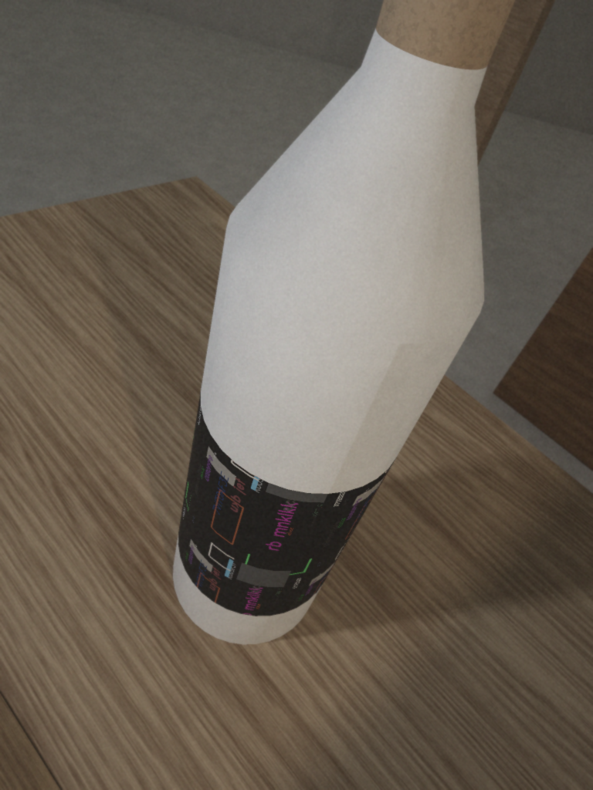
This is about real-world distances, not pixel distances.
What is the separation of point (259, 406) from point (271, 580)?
0.11 m

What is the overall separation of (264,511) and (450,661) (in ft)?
0.64

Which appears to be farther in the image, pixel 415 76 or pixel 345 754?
pixel 345 754

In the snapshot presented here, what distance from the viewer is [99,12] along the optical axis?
2.73 m

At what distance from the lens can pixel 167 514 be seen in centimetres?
37.1

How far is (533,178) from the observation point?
254.7cm

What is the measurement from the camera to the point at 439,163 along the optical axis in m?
0.15

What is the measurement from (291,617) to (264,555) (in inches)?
3.24

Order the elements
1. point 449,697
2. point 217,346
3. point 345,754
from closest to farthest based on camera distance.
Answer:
point 217,346, point 345,754, point 449,697

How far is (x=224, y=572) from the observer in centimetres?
27.4

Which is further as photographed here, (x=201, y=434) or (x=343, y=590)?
(x=343, y=590)

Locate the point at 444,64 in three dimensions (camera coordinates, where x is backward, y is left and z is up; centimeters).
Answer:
(-13.8, -3.5, 7.9)

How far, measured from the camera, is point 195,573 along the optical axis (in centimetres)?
29.5

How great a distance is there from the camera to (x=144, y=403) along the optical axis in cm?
42.8

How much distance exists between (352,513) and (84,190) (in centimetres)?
170.9

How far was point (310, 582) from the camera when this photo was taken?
28.4 centimetres

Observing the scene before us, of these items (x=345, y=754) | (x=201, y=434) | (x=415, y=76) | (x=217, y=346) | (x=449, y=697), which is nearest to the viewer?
(x=415, y=76)

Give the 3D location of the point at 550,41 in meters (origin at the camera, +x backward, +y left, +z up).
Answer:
(-2.873, -1.256, 1.753)

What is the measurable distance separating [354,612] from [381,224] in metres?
0.27

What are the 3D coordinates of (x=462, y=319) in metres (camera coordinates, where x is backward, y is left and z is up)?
(-0.174, -0.050, 0.023)

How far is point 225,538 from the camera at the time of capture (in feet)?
0.84

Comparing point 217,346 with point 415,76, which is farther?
point 217,346

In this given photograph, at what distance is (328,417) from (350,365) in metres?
0.02
